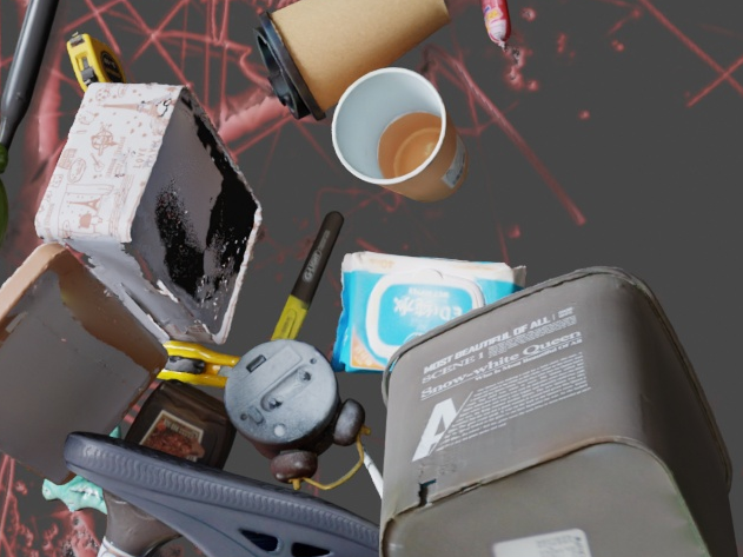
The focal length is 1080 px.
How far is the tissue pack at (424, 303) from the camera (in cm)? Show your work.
Edges: (340, 273), (523, 287)
True size parallel to the image plane ≈ 13.2 cm
Apparent size = √((523 - 340)² + (287 - 273)²) = 184 px
Depth = focal length × true size / apparent size = 1080 × 13.2 / 184 = 77.5 cm
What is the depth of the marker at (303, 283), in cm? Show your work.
Edges: (338, 211), (283, 339)
True size parallel to the image plane ≈ 10.8 cm
Apparent size = √((338 - 283)² + (339 - 211)²) = 139 px
Depth = focal length × true size / apparent size = 1080 × 10.8 / 139 = 83.9 cm
